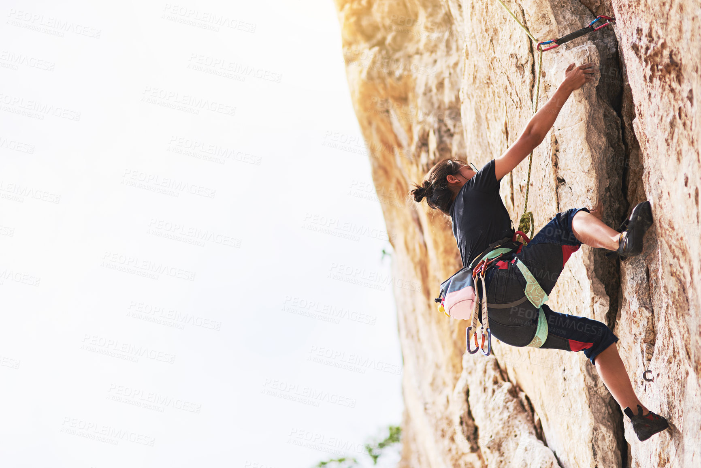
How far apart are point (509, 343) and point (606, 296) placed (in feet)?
3.34

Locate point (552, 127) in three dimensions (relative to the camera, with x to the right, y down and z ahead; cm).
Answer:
(164, -87, 809)

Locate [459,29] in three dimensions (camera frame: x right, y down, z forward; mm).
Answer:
(1471, -2772, 13547)

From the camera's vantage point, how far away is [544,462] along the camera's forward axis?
10.3 metres

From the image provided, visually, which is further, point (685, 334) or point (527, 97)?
point (527, 97)

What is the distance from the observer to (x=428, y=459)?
19.1m

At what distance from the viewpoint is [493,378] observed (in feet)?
43.9

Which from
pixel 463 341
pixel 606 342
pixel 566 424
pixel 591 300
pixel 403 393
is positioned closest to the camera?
pixel 606 342

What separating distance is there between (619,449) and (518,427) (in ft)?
12.5

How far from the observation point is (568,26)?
764 centimetres

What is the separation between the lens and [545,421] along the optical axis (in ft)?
35.4

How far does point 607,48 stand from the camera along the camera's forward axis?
24.1 feet

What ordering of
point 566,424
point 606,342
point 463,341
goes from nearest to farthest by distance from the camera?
1. point 606,342
2. point 566,424
3. point 463,341

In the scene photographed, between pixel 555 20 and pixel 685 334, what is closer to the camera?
pixel 685 334

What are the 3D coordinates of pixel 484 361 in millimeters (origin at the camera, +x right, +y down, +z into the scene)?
(1895, 1792, 14086)

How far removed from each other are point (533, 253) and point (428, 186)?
122 centimetres

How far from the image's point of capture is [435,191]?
723 cm

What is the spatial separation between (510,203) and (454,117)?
13.8ft

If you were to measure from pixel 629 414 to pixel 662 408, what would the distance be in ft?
0.80

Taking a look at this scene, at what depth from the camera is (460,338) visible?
1636cm

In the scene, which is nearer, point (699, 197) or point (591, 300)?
point (699, 197)

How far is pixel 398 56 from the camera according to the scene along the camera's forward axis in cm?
1617

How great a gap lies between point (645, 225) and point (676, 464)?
145 cm
